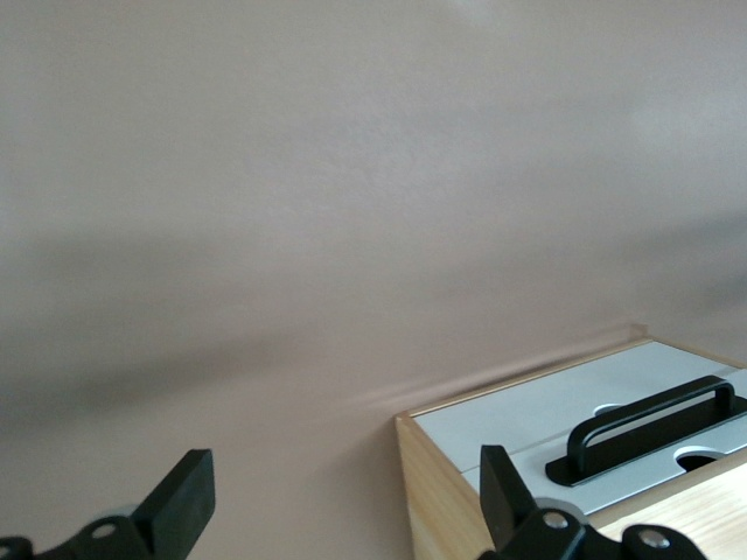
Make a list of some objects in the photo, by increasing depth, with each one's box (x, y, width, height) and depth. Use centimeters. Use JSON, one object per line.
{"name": "black handle", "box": [567, 376, 168, 99], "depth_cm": 34.4}
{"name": "wooden box", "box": [396, 338, 351, 222], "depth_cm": 43.1}

